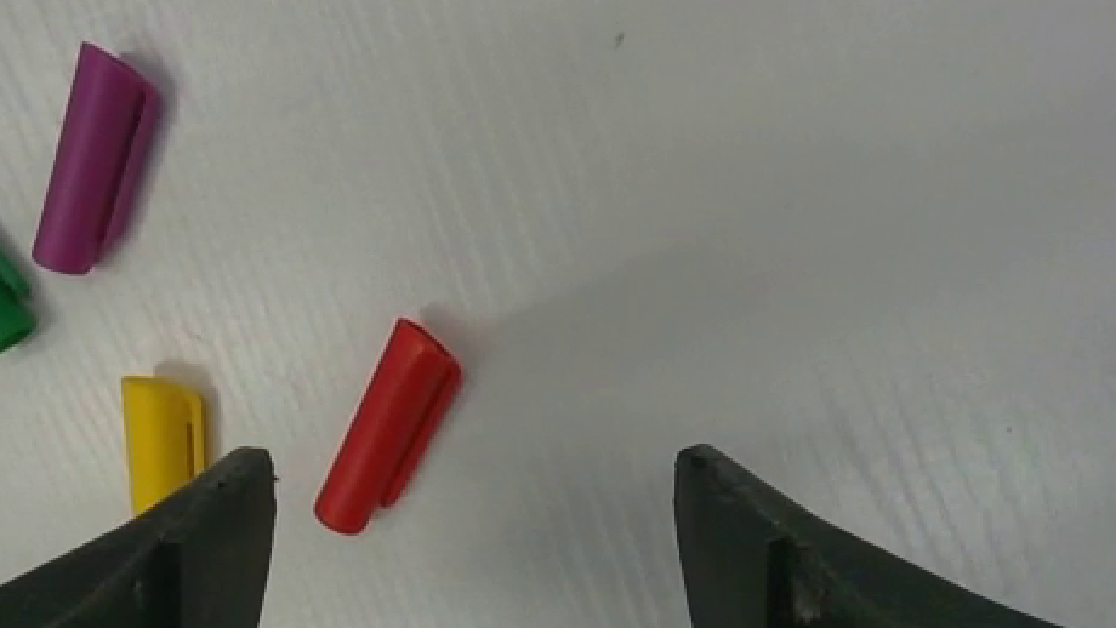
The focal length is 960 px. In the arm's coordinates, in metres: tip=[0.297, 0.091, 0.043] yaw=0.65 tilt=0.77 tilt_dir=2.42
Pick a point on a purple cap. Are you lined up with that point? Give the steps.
Purple cap: pixel (115, 105)
Going straight down, the gripper lands at: (503, 430)
Offset right in the picture ≈ -0.069 m
Offset up in the picture ≈ 0.059 m
Picture right, in the arm's axes = (cos(yaw), sin(yaw)) = (cos(0.65), sin(0.65)) = (0.796, 0.605)
Picture up, in the arm's axes = (-sin(yaw), cos(yaw)) = (-0.605, 0.796)
Move = offset right × picture right + offset up × picture up = -0.069 × (0.796, 0.605) + 0.059 × (-0.605, 0.796) = (-0.091, 0.005) m
Target = tip + move = (0.297, 0.091) + (-0.091, 0.005) = (0.206, 0.096) m
Length of the move = √((-0.091)² + 0.005²) = 0.091 m
Lined up (within 0.02 m)? 0.091 ≥ 0.02, so no
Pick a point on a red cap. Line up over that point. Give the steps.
Red cap: pixel (418, 379)
Going straight down, the gripper lands at: (503, 430)
Offset right in the picture ≈ -0.014 m
Offset up in the picture ≈ 0.010 m
Picture right, in the arm's axes = (cos(yaw), sin(yaw)) = (cos(0.65), sin(0.65)) = (0.796, 0.605)
Picture up, in the arm's axes = (-sin(yaw), cos(yaw)) = (-0.605, 0.796)
Move = offset right × picture right + offset up × picture up = -0.014 × (0.796, 0.605) + 0.010 × (-0.605, 0.796) = (-0.017, -0.001) m
Target = tip + move = (0.297, 0.091) + (-0.017, -0.001) = (0.280, 0.090) m
Length of the move = √((-0.017)² + (-0.001)²) = 0.017 m
Already lined up (within 0.02 m)? 0.017 < 0.02, so yes
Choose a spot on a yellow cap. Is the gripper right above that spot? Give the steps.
Yellow cap: pixel (163, 413)
Going straight down, the gripper lands at: (503, 430)
Offset right in the picture ≈ -0.064 m
Offset up in the picture ≈ 0.002 m
Picture right, in the arm's axes = (cos(yaw), sin(yaw)) = (cos(0.65), sin(0.65)) = (0.796, 0.605)
Picture up, in the arm's axes = (-sin(yaw), cos(yaw)) = (-0.605, 0.796)
Move = offset right × picture right + offset up × picture up = -0.064 × (0.796, 0.605) + 0.002 × (-0.605, 0.796) = (-0.052, -0.037) m
Target = tip + move = (0.297, 0.091) + (-0.052, -0.037) = (0.245, 0.054) m
Length of the move = √((-0.052)² + (-0.037)²) = 0.064 m
Lined up (within 0.02 m)? 0.064 ≥ 0.02, so no
